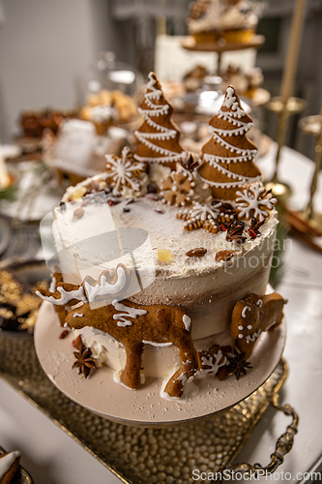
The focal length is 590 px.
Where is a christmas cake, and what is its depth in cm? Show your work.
Location: (168, 256)
Edges: (139, 386), (229, 87)
Span in pixels = sqrt((229 - 139)**2 + (386 - 87)**2) = 312 px
Physical span ~ 28.3 cm
Depth = focal length * physical span / span in pixels = 590 * 28.3 / 312 = 53.5 cm
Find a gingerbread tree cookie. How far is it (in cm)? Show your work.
Location: (229, 150)
Edges: (226, 198), (232, 87)
Span in pixels = sqrt((232 - 226)**2 + (198 - 87)**2) = 111 px
Physical span ~ 10.4 cm
Depth = focal length * physical span / span in pixels = 590 * 10.4 / 111 = 55.3 cm
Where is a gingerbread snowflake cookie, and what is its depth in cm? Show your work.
Location: (124, 171)
Edges: (121, 194), (123, 148)
Span in pixels = sqrt((123 - 121)**2 + (194 - 148)**2) = 46 px
Physical span ~ 4.5 cm
Depth = focal length * physical span / span in pixels = 590 * 4.5 / 46 = 57.7 cm
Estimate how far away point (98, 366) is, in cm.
57.8
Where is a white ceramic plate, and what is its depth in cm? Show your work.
Location: (149, 393)
Edges: (46, 374), (257, 387)
Span in pixels = sqrt((257 - 46)**2 + (387 - 374)**2) = 211 px
Physical span ~ 19.8 cm
Depth = focal length * physical span / span in pixels = 590 * 19.8 / 211 = 55.4 cm
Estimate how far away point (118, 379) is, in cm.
56.2
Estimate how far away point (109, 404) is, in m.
0.541
